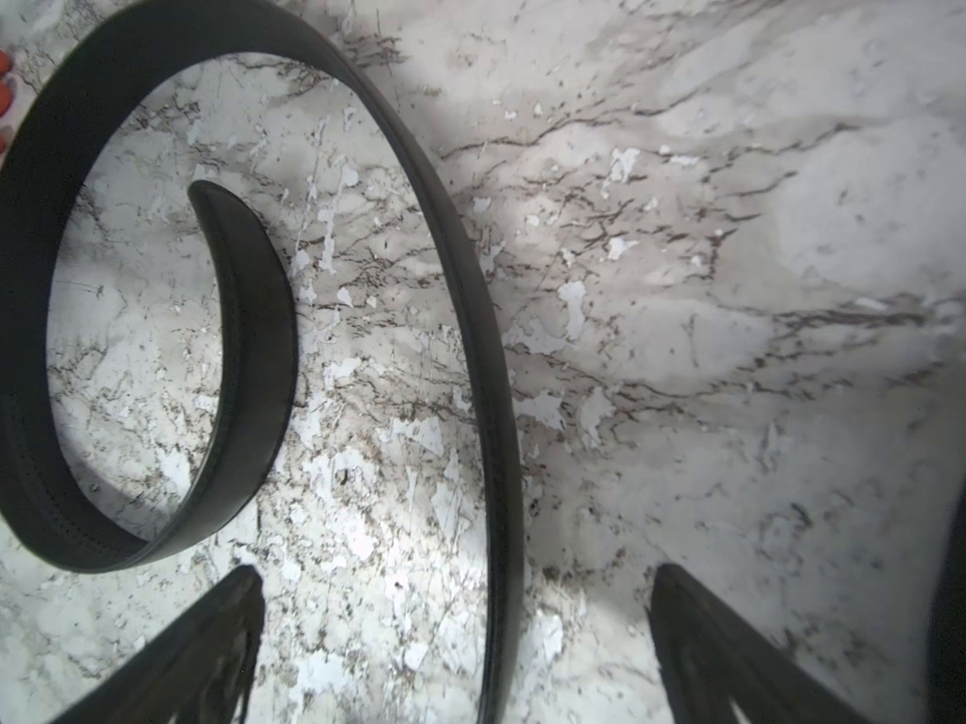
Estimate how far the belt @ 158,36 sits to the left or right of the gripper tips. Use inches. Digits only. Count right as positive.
-5.8
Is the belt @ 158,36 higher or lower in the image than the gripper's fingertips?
higher
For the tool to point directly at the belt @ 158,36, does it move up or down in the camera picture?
up
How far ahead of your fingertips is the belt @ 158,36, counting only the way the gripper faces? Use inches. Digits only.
7.3
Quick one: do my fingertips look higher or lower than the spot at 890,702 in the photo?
higher
